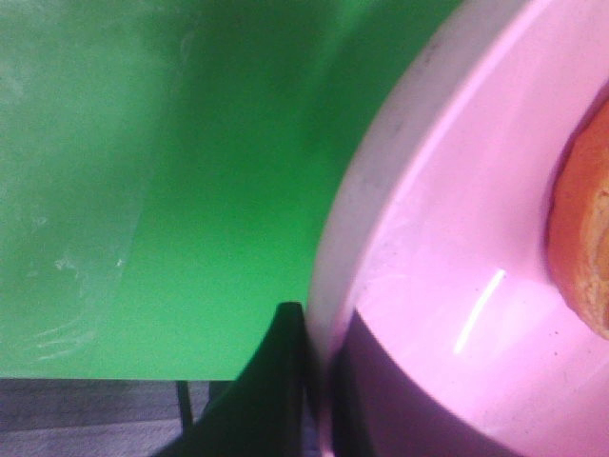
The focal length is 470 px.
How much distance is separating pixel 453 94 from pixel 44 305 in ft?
0.484

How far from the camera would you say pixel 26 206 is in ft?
0.477

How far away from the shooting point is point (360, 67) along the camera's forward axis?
6.72 inches

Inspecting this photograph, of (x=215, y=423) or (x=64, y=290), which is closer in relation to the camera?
(x=215, y=423)

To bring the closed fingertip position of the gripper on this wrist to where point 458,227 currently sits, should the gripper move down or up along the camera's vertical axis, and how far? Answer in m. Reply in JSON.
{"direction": "up", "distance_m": 0.026}

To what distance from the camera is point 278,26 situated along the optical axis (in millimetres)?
153

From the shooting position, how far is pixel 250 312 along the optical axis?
19.4 cm

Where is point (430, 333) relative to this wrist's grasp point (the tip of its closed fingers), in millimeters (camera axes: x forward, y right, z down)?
(27, 38, 7)

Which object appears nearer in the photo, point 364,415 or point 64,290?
point 364,415

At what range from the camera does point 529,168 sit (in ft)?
0.466

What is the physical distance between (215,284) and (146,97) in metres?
0.074

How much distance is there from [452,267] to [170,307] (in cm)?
10.3

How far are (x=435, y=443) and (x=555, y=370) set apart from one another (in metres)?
0.138

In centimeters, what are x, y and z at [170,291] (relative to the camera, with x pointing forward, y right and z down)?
(17.6, -5.0, 3.0)

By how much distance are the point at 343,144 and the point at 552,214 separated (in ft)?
0.245

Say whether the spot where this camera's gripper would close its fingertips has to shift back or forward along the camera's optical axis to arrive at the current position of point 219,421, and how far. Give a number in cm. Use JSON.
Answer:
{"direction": "back", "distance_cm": 5.3}

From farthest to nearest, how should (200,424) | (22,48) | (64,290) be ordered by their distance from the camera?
(64,290) > (22,48) > (200,424)

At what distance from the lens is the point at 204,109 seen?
15.4 centimetres

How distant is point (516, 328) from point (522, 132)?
72 millimetres

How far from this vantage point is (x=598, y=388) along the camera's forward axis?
0.590 feet

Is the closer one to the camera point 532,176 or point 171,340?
point 532,176

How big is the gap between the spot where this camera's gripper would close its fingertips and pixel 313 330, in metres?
0.023

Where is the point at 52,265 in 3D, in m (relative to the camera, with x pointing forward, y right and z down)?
(0.156, -0.082, 0.018)

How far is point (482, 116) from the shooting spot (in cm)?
12.0

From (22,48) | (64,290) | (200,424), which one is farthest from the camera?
(64,290)

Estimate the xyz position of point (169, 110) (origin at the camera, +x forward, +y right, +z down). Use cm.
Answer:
(15.1, -4.3, -3.1)

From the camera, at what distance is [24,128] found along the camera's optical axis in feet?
0.449
